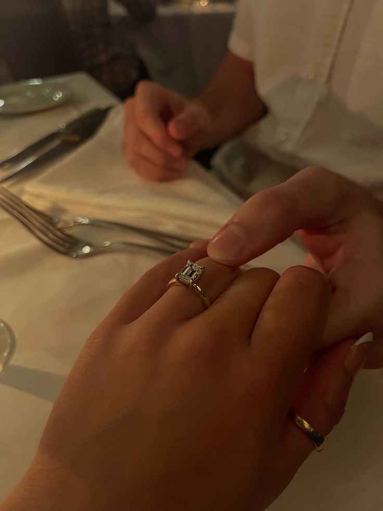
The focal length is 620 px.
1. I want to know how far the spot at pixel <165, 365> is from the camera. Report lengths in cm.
21.9 cm
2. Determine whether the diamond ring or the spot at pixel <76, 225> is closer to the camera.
the diamond ring
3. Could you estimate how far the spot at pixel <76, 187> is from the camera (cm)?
35.0 cm
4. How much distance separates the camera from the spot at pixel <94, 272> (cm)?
29.9 cm
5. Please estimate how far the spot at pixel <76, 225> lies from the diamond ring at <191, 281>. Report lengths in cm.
11.3 cm
